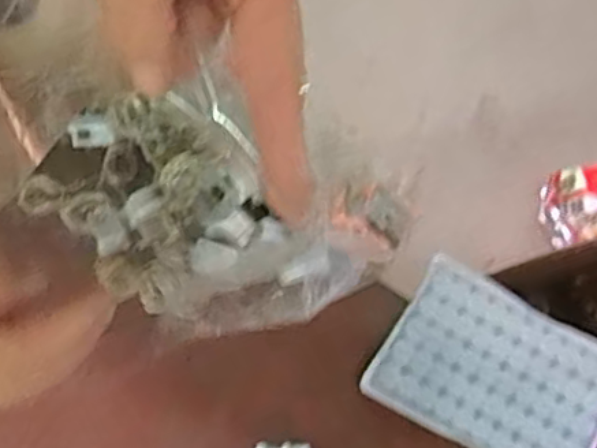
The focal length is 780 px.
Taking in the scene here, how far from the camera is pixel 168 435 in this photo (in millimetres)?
422

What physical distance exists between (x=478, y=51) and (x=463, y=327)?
1.03 m

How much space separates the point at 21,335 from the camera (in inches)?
10.86

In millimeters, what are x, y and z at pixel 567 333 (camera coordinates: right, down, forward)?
(152, 64, 469)

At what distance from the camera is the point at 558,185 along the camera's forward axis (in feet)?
4.33

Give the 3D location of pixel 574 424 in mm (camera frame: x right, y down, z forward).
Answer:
(152, 113, 456)

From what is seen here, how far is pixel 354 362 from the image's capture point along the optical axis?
457 mm

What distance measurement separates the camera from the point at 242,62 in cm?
25.3

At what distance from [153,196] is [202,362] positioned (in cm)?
10.1

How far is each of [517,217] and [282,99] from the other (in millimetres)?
1134

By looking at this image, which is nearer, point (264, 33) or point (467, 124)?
point (264, 33)

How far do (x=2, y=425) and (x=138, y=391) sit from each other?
0.260 ft

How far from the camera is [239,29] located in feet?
0.81

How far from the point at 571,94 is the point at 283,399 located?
1367 millimetres

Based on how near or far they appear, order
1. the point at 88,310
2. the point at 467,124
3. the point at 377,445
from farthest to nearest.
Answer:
the point at 467,124, the point at 377,445, the point at 88,310

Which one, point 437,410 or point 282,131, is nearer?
point 282,131

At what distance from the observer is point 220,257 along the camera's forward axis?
1.381 feet

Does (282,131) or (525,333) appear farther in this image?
(525,333)

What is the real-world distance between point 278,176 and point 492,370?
250 millimetres

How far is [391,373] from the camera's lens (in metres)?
0.45

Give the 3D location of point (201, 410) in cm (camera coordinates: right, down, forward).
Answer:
(-5.5, 10.6, 43.2)

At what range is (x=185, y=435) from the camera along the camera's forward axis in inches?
16.68

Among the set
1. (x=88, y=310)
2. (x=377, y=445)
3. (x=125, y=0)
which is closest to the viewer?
(x=125, y=0)
